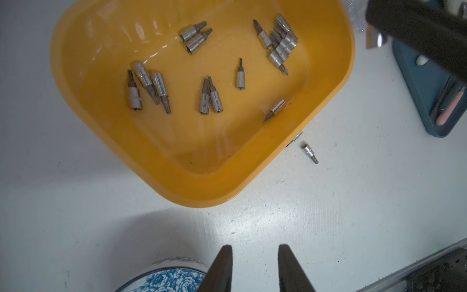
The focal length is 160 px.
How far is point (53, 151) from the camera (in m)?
0.159
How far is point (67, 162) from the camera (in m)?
0.162
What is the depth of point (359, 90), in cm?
27.9
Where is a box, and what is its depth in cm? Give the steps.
Location: (192, 200)
Opposite edges: (68, 104), (326, 104)
Apparent size = 326 - 68 = 258 px
Actual size ≈ 21.6 cm
Distance = focal length · actual size / apparent size = 160 · 21.6 / 258 = 13.4 cm
